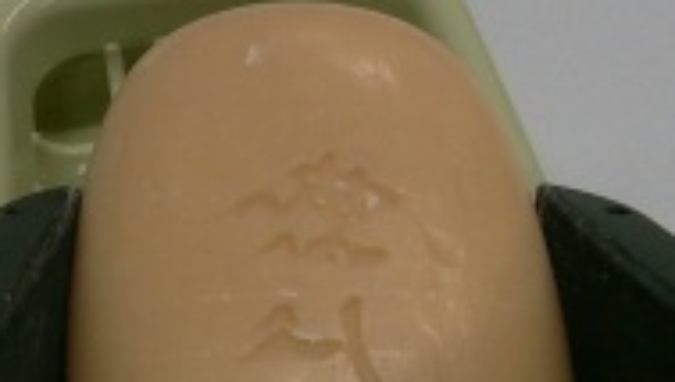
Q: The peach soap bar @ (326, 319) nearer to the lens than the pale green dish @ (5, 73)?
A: Yes
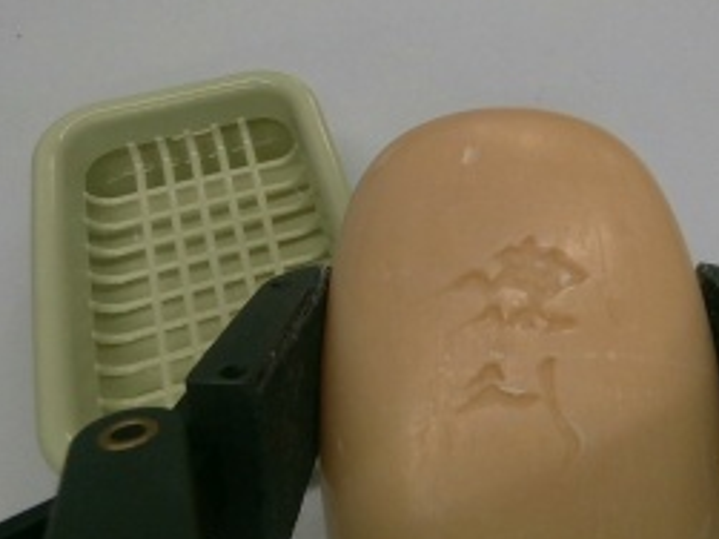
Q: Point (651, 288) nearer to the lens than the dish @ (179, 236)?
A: Yes
